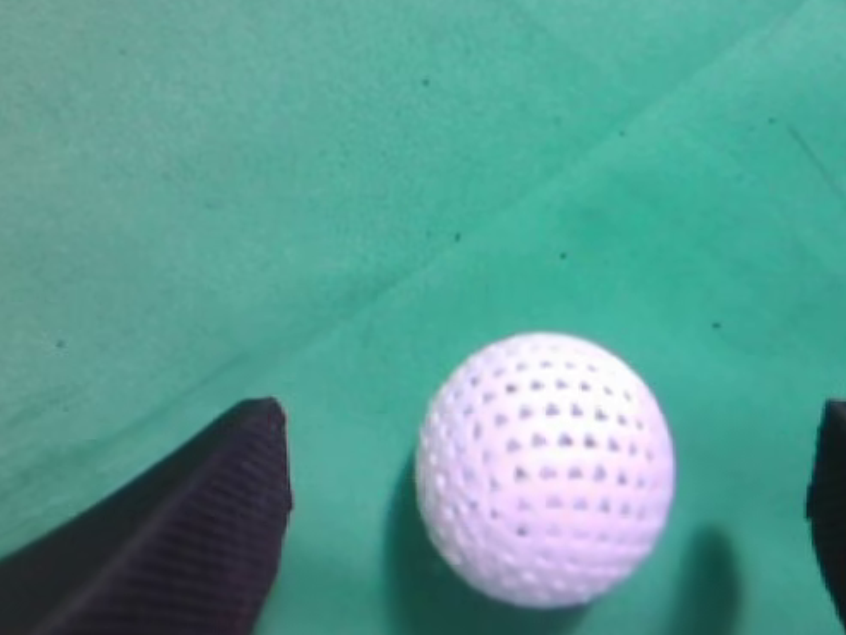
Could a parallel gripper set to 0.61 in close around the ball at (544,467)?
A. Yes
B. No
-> B.
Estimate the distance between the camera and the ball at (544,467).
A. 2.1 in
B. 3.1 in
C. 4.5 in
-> C.
